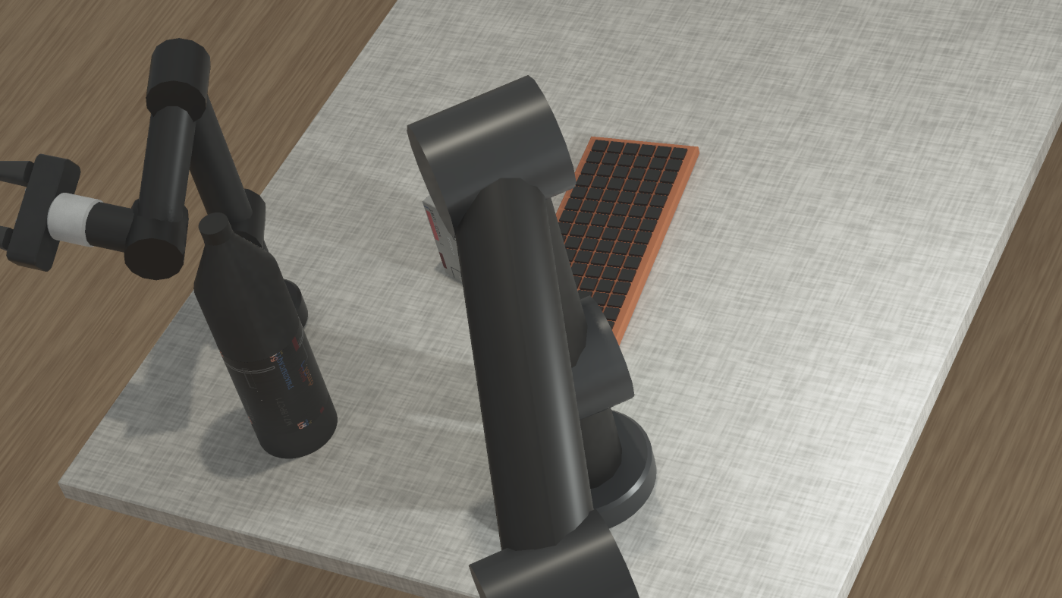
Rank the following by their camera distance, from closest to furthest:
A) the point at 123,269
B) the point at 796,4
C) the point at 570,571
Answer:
the point at 570,571, the point at 796,4, the point at 123,269

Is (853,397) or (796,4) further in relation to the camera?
(796,4)

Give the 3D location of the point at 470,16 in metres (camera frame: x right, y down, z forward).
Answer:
(-0.075, -0.349, 3.045)

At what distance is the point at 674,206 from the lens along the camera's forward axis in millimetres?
2732

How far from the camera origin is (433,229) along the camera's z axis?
2.692 m

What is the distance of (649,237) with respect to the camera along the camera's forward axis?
269.5 cm

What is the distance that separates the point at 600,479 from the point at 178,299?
1720 mm

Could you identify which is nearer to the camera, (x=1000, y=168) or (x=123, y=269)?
(x=1000, y=168)

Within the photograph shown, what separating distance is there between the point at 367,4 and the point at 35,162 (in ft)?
6.436

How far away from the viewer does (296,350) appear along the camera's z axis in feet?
8.241

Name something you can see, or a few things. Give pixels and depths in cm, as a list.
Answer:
- bottle [262, 342]: 247.4 cm

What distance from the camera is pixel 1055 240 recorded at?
12.228ft

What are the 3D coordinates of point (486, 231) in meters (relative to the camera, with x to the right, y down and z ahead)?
(-0.038, -0.058, 2.131)

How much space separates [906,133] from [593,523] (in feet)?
2.819

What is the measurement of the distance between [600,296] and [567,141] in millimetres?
274

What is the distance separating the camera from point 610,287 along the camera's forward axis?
8.712ft

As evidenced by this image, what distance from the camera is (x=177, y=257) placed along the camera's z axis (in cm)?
248.2

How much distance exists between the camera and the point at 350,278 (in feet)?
9.090
